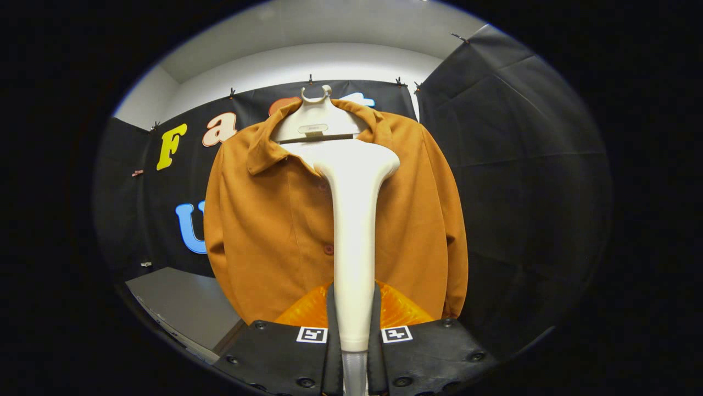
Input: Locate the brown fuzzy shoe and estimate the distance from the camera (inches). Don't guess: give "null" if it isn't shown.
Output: null
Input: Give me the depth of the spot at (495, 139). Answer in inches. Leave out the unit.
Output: 17.3
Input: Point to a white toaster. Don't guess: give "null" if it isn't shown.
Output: null
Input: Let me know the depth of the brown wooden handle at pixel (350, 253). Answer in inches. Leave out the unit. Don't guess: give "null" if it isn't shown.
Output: null
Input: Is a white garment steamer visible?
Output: yes
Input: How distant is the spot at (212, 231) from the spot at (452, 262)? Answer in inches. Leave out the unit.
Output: 16.6
